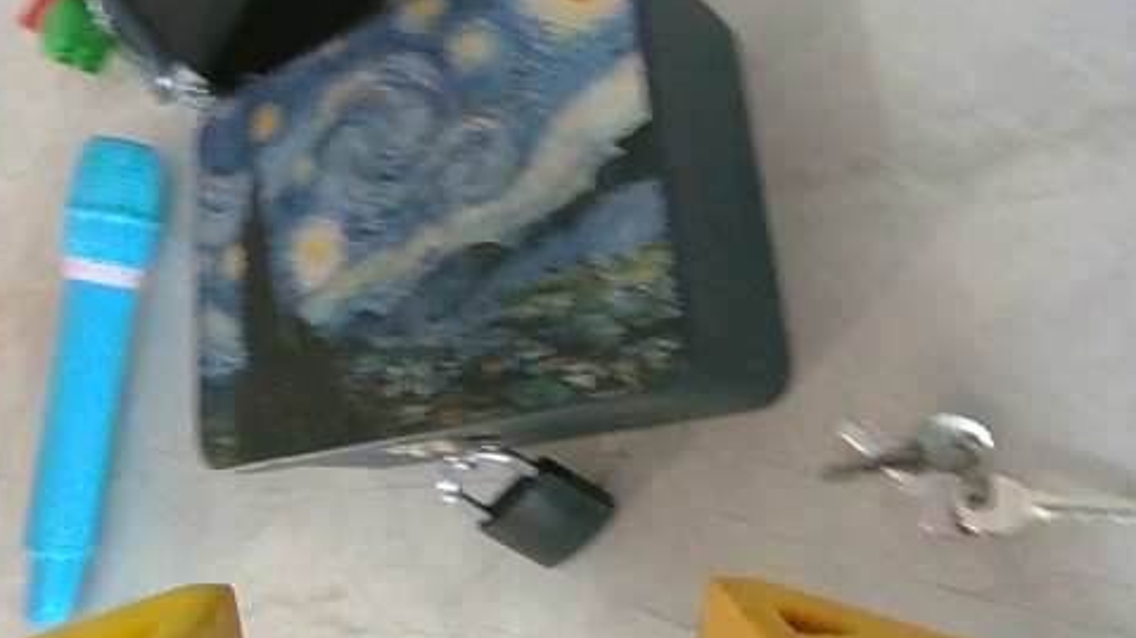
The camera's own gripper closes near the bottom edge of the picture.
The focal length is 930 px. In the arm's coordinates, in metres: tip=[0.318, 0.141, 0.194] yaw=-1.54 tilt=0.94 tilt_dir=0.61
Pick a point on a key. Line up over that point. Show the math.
Key: pixel (1018, 506)
Where the gripper would land: (902, 578)
Error right in the picture ≈ 0.029 m
Error up in the picture ≈ 0.016 m
Picture right, in the arm's axes = (cos(yaw), sin(yaw)) = (cos(-1.54), sin(-1.54)) = (0.031, -1.000)
Picture up, in the arm's axes = (-sin(yaw), cos(yaw)) = (1.000, 0.031)
Move = error right × picture right + error up × picture up = 0.029 × (0.031, -1.000) + 0.016 × (1.000, 0.031) = (0.017, -0.029) m
Goal = tip + move = (0.318, 0.141) + (0.017, -0.029) = (0.335, 0.112) m
Distance to move = √(0.017² + (-0.029)²) = 0.034 m
Lined up before moving (within 0.02 m)? 0.034 ≥ 0.02, so no
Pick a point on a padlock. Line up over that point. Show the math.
Padlock: pixel (549, 511)
Where the gripper would land: (902, 578)
Error right in the picture ≈ -0.089 m
Error up in the picture ≈ 0.019 m
Picture right, in the arm's axes = (cos(yaw), sin(yaw)) = (cos(-1.54), sin(-1.54)) = (0.031, -1.000)
Picture up, in the arm's axes = (-sin(yaw), cos(yaw)) = (1.000, 0.031)
Move = error right × picture right + error up × picture up = -0.089 × (0.031, -1.000) + 0.019 × (1.000, 0.031) = (0.016, 0.090) m
Goal = tip + move = (0.318, 0.141) + (0.016, 0.090) = (0.334, 0.231) m
Distance to move = √(0.016² + 0.090²) = 0.091 m
Lined up before moving (within 0.02 m)? 0.091 ≥ 0.02, so no
